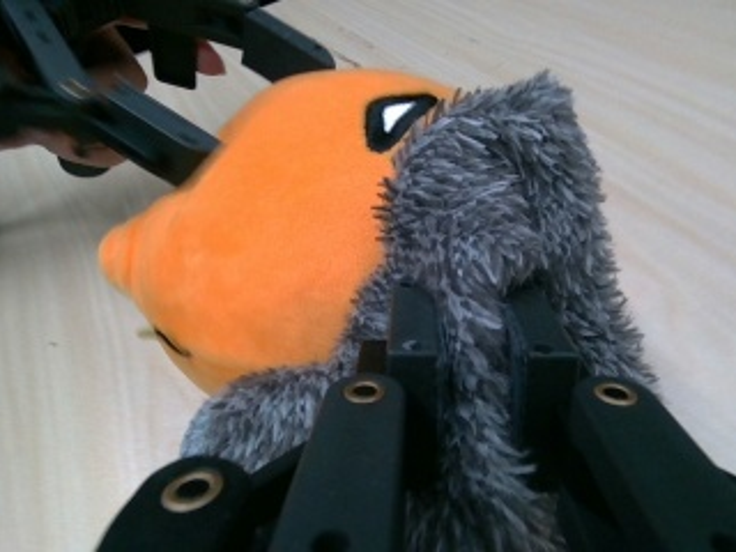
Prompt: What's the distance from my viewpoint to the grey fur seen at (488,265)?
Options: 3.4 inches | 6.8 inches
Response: 3.4 inches

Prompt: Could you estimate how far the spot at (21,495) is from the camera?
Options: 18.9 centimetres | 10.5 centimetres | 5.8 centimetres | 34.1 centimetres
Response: 18.9 centimetres

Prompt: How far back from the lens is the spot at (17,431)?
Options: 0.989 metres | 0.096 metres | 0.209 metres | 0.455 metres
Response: 0.209 metres

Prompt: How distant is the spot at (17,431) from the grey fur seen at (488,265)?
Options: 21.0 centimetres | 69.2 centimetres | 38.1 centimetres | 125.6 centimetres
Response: 21.0 centimetres

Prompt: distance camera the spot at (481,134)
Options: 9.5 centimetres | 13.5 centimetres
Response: 9.5 centimetres

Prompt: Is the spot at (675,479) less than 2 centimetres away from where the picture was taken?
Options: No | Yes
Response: No

